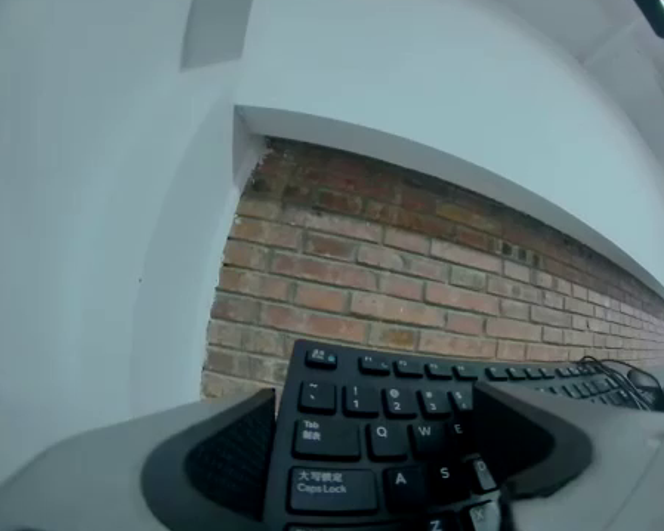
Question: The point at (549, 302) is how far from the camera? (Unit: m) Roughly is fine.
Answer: ~0.50m

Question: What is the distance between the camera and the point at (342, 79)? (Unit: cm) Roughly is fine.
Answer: ~41cm

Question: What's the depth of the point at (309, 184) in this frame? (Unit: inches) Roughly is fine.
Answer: ~21in

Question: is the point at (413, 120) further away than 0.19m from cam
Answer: yes

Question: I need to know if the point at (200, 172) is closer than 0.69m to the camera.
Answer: yes

